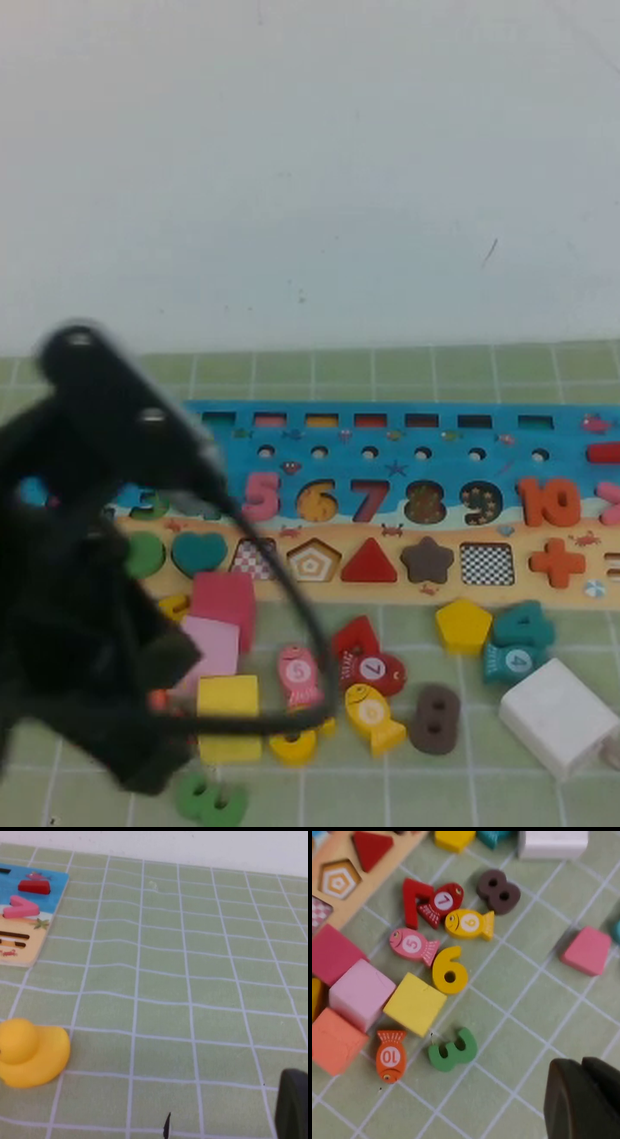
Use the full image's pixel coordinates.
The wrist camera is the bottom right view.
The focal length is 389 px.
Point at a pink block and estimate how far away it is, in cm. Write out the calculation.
Position in the image: (587, 949)
Edge pixels: (578, 970), (598, 930)
Span in the image = √((598 - 578)² + (970 - 930)²) = 45 px
True span ≈ 3.7 cm
Depth = focal length × true span / span in the image = 389 × 3.7 / 45 = 32.0 cm
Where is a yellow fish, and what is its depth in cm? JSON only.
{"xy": [469, 924], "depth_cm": 31.9}
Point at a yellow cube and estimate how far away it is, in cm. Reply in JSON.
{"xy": [415, 1004], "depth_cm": 28.6}
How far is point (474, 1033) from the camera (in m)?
0.311
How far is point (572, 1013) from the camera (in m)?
0.317
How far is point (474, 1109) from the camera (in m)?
0.301
